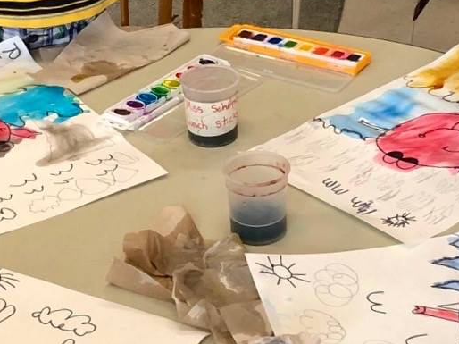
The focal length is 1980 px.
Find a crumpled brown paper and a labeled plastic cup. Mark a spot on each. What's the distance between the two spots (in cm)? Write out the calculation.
Crumpled brown paper: at (194, 277), depth ≈ 181.4 cm
Labeled plastic cup: at (258, 195), depth ≈ 187.9 cm
Difference in the image plane ≈ 9.5 cm
Depth difference = 187.9 - 181.4 = 6.5 cm
Distance = √(difference in the image plane² + depth difference²) = √(9.5² + 6.5²) = 11.5 cm
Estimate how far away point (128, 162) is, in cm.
202.3
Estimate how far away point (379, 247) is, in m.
1.860
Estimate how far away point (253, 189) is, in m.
1.877
